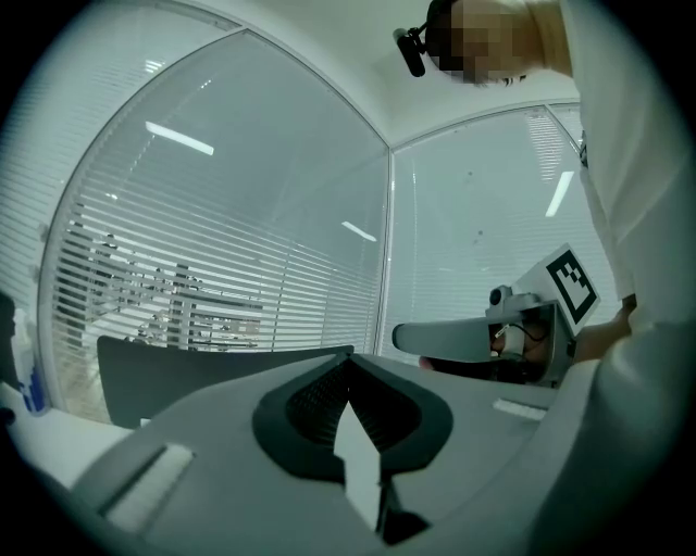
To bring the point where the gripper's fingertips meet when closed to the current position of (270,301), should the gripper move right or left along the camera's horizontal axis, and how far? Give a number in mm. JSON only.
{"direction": "left", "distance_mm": 242}

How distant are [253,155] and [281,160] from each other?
97mm

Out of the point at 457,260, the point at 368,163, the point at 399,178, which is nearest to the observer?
the point at 457,260

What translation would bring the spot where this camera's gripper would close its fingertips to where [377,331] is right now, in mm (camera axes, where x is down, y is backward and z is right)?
(254, -751, 154)

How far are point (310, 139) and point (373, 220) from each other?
0.502 metres

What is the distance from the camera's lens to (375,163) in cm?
90.0

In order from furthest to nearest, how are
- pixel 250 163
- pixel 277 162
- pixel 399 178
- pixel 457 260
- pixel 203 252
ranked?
1. pixel 399 178
2. pixel 457 260
3. pixel 277 162
4. pixel 250 163
5. pixel 203 252

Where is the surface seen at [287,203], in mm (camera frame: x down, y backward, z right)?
(-240, -500, -201)

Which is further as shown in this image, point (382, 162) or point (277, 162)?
point (382, 162)

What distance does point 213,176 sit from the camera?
325mm

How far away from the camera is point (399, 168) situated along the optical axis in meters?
0.986

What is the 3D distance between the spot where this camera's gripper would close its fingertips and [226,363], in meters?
0.415

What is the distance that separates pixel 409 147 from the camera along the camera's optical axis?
95.3cm

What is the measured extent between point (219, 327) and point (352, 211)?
684 mm

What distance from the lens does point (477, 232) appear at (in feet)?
2.023

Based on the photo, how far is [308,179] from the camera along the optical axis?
0.555 metres

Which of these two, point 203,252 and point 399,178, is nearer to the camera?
point 203,252

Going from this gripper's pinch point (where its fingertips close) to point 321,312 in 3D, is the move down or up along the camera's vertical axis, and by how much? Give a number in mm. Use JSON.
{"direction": "down", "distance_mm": 85}

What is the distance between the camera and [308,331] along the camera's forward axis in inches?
22.08

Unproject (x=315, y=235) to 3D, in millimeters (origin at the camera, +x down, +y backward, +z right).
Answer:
(-150, -589, -119)

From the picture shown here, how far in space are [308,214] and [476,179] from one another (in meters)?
0.841

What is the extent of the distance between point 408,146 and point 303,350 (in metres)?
1.391

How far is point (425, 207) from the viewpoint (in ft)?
2.685

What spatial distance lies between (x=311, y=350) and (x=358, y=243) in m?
0.505

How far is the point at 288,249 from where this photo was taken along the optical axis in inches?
20.06

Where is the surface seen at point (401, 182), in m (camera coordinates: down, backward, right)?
(-0.605, -0.957, 0.348)

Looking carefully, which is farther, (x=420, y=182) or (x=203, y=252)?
(x=420, y=182)
